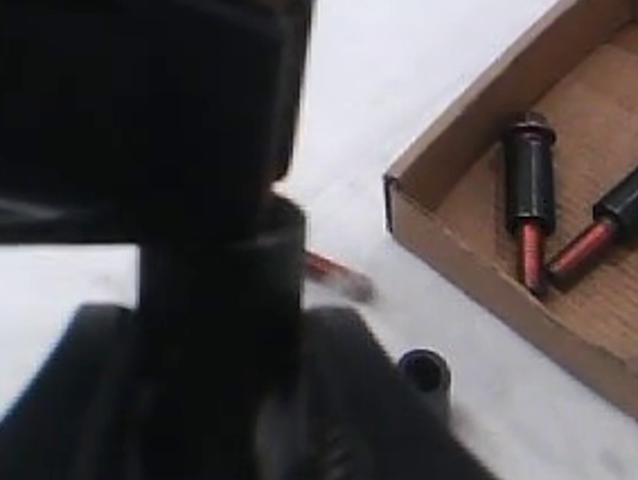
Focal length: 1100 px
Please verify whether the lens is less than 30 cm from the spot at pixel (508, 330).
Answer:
no
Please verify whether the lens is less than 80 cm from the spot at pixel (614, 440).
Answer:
yes
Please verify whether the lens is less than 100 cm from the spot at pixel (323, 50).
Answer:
yes
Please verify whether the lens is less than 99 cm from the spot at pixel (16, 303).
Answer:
yes
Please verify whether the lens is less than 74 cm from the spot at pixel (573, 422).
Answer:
yes
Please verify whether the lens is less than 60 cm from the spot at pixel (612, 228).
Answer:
yes
